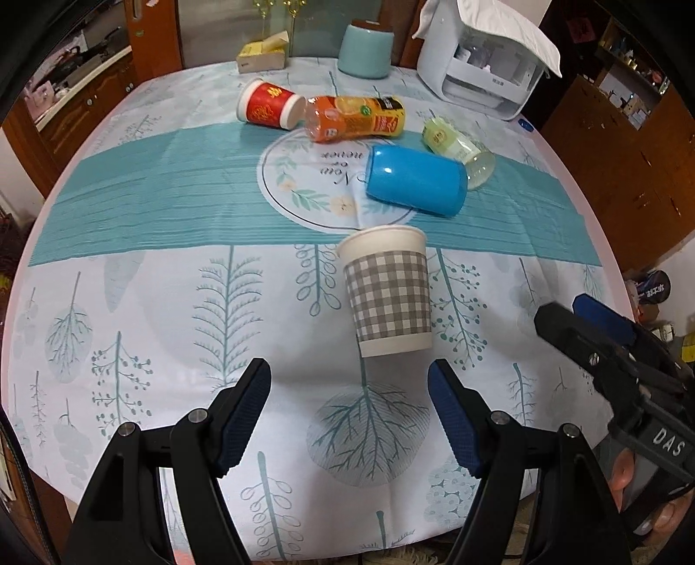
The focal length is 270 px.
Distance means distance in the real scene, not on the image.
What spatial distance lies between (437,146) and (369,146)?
0.094 metres

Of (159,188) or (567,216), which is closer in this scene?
(159,188)

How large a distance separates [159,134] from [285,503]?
0.505m

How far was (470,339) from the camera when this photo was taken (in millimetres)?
234

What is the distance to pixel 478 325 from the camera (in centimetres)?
24.3

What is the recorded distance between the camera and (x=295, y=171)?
28.2cm

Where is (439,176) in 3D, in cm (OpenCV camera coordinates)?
(9.5, -12.0, 24.0)

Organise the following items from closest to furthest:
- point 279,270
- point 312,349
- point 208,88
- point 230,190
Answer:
point 312,349 < point 279,270 < point 230,190 < point 208,88

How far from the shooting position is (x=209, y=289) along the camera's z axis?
0.707 ft

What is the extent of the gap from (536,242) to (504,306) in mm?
145

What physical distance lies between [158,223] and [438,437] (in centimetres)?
34.8

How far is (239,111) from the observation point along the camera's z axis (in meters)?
0.278

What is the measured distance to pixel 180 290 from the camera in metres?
0.210

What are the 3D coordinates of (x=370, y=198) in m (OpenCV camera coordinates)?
(0.027, -0.107, 0.283)

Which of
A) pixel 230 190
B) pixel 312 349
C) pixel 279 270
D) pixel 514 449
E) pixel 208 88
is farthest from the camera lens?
pixel 208 88

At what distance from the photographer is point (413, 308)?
6.87 inches

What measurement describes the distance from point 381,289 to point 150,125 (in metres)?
0.485

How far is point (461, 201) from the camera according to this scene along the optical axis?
0.247 m

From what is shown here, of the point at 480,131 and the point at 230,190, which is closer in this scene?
the point at 230,190

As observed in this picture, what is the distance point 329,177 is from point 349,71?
1.215 feet

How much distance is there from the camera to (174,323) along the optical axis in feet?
0.650

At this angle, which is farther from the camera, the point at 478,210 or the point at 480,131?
the point at 480,131

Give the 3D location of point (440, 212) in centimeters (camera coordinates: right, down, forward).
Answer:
(10.2, -9.0, 26.9)
